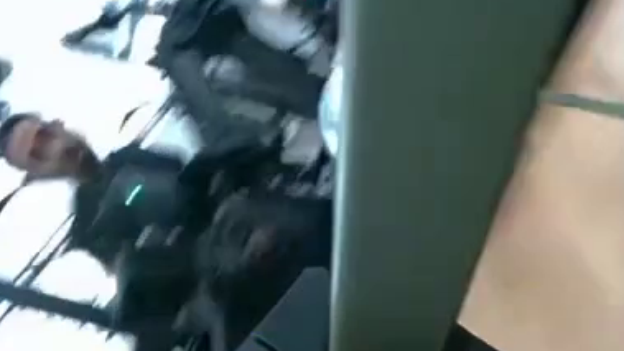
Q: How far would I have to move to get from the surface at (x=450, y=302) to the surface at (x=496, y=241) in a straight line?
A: 529 mm
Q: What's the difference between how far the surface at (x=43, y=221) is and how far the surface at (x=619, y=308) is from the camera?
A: 2951 mm
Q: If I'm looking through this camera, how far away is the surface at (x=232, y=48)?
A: 628 mm
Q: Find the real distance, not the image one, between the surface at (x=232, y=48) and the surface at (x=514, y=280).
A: 395 mm
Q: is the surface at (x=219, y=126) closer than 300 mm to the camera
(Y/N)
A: N
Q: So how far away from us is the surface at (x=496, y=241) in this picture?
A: 552 mm
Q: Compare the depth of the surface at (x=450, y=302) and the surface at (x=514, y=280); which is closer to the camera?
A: the surface at (x=450, y=302)
